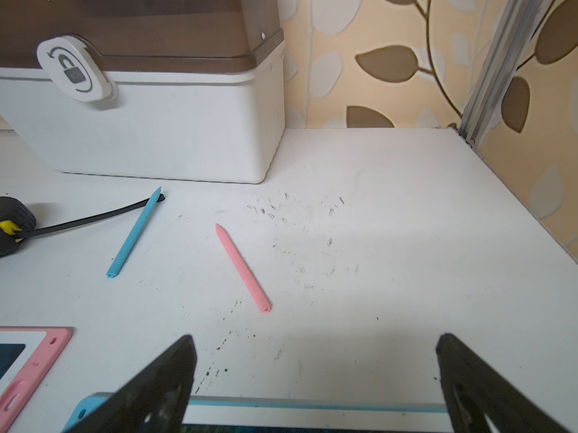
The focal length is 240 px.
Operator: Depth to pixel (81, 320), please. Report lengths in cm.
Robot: Approx. 21.6 cm
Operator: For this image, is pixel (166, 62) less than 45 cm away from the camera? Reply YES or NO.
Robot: YES
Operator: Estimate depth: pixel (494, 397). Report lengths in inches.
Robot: Approx. 2.5 in
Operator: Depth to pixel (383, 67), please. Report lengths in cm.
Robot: Approx. 41.3 cm
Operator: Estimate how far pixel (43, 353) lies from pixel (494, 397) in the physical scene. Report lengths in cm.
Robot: Approx. 27.4 cm
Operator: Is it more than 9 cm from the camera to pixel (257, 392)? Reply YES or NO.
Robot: YES
